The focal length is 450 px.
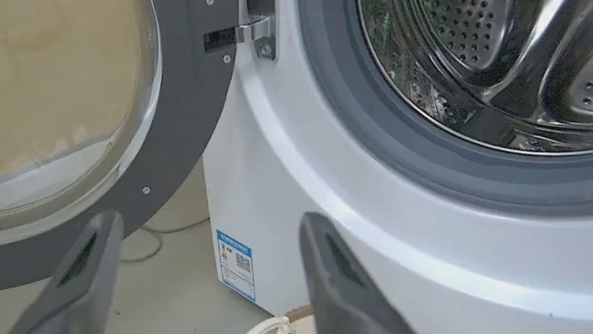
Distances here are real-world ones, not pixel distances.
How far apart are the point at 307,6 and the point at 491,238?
260 millimetres

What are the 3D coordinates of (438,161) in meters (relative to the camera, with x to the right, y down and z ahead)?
(0.123, -0.004, 0.434)

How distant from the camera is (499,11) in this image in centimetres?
70.5

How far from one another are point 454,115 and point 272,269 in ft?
1.194

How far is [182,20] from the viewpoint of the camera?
0.392m

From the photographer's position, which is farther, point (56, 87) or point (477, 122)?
point (477, 122)

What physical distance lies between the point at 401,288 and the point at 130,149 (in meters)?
0.306

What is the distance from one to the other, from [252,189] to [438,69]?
1.258 feet

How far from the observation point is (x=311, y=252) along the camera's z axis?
99 millimetres

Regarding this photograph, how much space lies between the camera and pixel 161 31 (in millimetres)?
382

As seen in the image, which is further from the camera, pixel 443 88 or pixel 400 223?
pixel 443 88

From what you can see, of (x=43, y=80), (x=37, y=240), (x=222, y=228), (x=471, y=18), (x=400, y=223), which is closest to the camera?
(x=43, y=80)

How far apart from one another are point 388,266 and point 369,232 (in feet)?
0.127

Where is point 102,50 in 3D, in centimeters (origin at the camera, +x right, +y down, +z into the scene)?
(-15.5, -9.5, 34.6)

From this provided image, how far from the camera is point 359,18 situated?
18.89 inches

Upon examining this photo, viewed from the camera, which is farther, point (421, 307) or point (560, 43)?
point (560, 43)

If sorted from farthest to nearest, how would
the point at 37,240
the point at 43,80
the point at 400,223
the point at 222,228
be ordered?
1. the point at 222,228
2. the point at 400,223
3. the point at 37,240
4. the point at 43,80

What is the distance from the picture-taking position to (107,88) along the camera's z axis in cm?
35.9

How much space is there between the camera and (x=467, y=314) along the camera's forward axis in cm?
44.7

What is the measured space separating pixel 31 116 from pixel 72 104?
0.034 meters

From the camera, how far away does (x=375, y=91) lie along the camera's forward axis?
1.561 ft

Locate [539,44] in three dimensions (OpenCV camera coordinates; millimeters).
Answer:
(324, -165, 694)

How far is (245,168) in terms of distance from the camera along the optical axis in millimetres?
549
